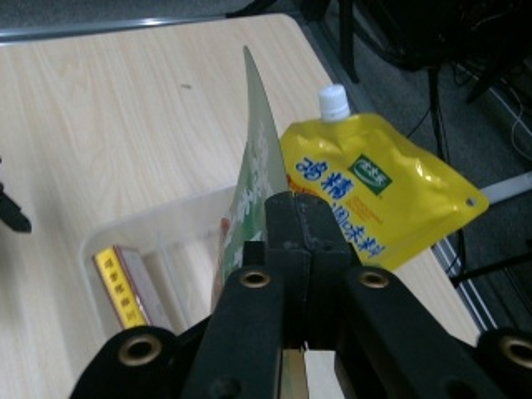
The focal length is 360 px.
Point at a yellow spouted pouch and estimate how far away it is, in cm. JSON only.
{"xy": [403, 200], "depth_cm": 27.5}
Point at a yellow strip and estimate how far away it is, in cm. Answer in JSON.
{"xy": [113, 278], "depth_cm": 29.5}
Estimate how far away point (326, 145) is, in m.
0.28
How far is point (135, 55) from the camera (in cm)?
48.4
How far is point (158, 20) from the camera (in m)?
1.32
